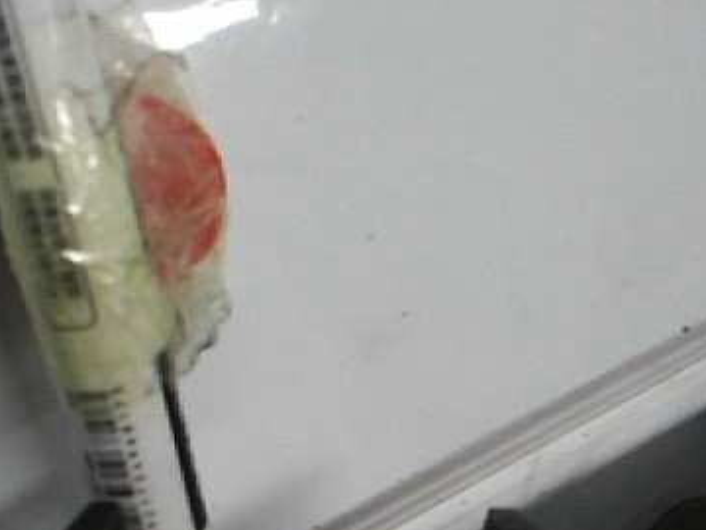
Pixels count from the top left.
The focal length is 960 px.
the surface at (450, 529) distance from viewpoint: 20 cm
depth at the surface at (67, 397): 12 cm
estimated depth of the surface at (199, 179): 13 cm
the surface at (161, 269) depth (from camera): 12 cm
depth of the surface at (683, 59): 19 cm
